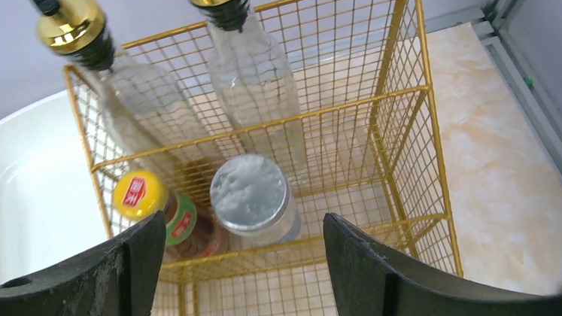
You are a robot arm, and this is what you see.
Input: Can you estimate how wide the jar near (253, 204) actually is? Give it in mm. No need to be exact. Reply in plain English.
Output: 55 mm wide.
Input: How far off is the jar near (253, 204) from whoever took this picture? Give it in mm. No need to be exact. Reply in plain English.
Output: Depth: 228 mm.
